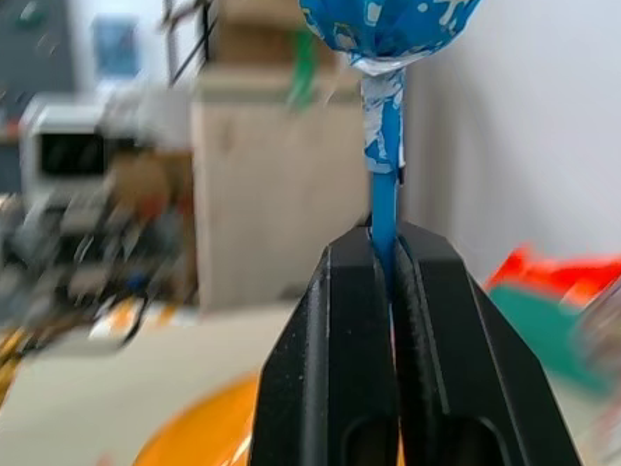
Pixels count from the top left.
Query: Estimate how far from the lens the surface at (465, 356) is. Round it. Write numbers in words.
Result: six centimetres
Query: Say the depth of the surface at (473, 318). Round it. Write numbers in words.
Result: seven centimetres
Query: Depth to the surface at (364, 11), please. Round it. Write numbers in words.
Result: nine centimetres
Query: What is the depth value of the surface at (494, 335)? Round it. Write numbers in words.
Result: seven centimetres
